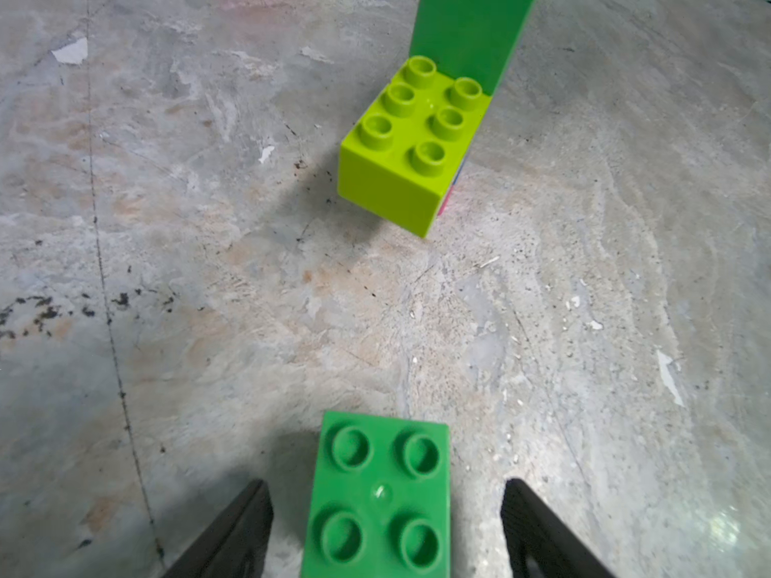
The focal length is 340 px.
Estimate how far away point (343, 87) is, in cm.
19.2
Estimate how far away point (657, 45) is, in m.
0.277
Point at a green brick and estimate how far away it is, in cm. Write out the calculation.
Pixel: (377, 539)
Opposite edges: (312, 496), (449, 505)
Apparent size = √((449 − 312)² + (505 − 496)²) = 137 px
True size ≈ 3.0 cm
Depth = focal length × true size / apparent size = 340 × 3.0 / 137 = 7.4 cm
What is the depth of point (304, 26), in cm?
21.1
